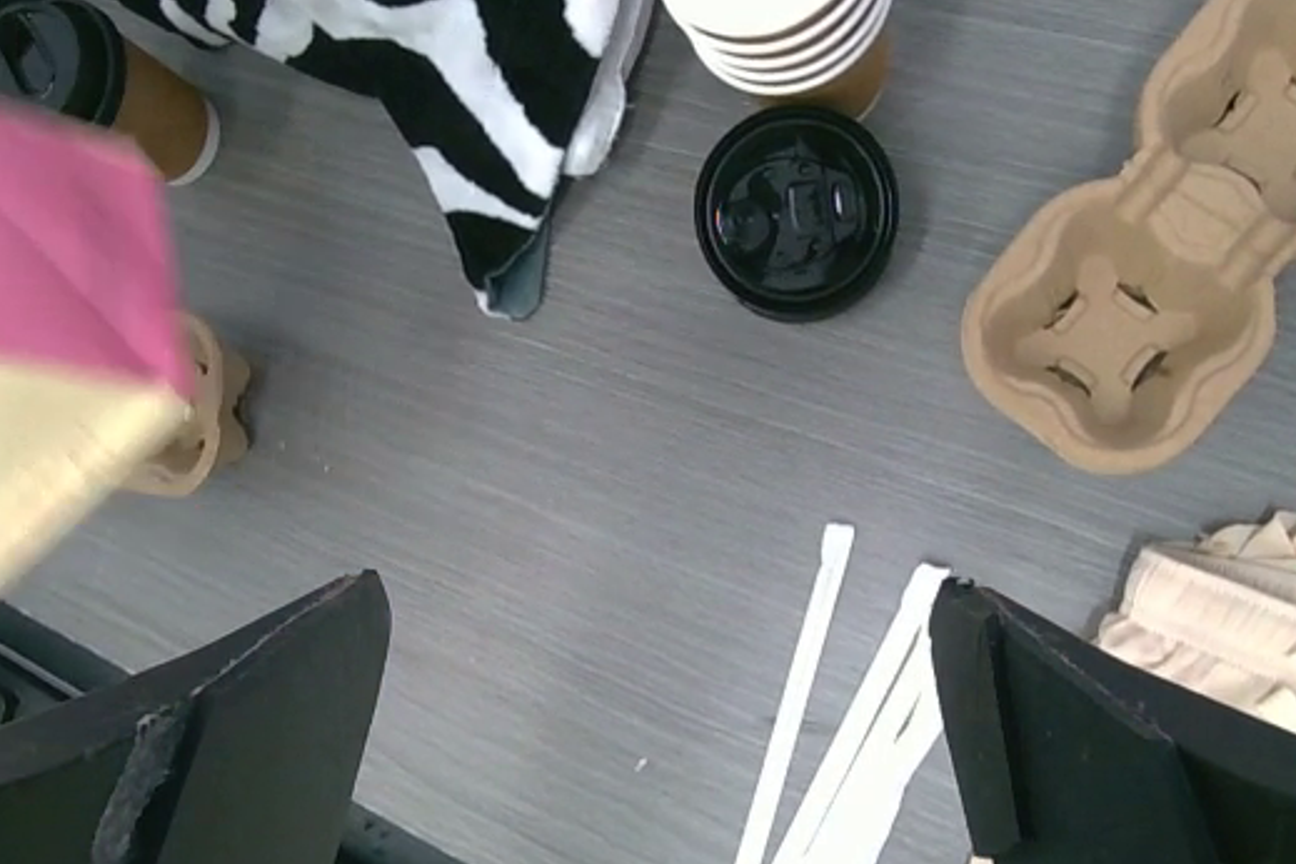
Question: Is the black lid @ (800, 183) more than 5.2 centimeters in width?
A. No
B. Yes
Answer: B. Yes

